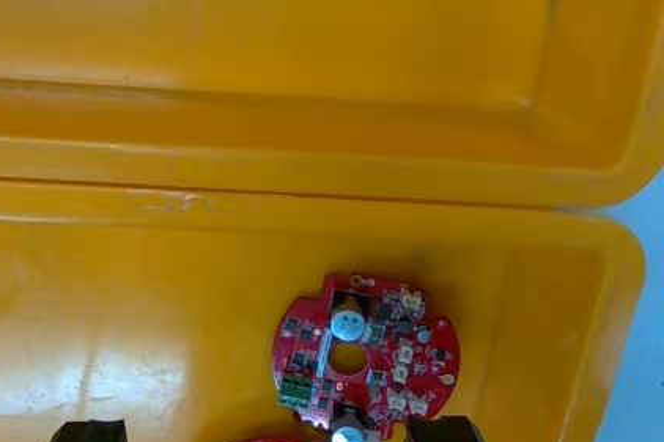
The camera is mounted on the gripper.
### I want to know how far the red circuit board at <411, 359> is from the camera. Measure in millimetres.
About 297 mm from the camera.

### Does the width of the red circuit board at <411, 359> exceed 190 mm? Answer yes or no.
no

